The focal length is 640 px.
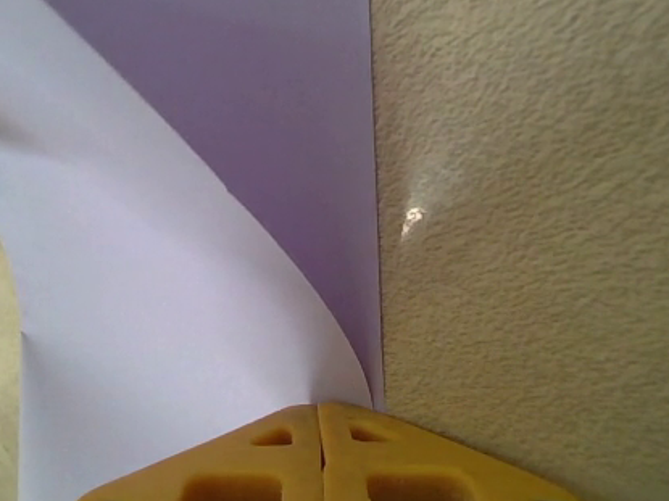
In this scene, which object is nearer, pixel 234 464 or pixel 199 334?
pixel 234 464

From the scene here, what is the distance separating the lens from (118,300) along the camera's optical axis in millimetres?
116

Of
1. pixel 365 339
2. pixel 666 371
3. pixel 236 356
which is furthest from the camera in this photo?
pixel 236 356

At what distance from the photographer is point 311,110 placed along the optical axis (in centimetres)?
6.5

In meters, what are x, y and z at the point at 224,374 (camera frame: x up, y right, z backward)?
(-0.020, -0.018, -0.104)

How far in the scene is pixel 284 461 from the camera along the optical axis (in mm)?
74

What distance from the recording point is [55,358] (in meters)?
0.149

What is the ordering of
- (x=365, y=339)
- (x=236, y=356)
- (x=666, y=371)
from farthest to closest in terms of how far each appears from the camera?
1. (x=236, y=356)
2. (x=365, y=339)
3. (x=666, y=371)

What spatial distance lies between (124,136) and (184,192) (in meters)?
0.013

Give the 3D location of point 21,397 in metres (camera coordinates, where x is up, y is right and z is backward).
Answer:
(-0.041, -0.088, -0.181)

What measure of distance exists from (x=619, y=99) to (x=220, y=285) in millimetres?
61

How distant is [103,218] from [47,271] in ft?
0.114

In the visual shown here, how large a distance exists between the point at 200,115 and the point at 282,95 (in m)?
0.014

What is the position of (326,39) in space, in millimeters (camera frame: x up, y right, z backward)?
(21, -1, -60)

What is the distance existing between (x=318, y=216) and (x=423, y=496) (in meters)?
0.034

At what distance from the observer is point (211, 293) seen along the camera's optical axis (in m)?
0.095

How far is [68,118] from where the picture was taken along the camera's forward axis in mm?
96

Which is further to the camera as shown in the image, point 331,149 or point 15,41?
point 15,41

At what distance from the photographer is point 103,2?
0.254 ft

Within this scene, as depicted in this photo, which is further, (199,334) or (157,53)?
(199,334)

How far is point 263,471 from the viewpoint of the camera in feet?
0.239

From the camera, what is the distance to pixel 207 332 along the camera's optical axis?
0.101 m
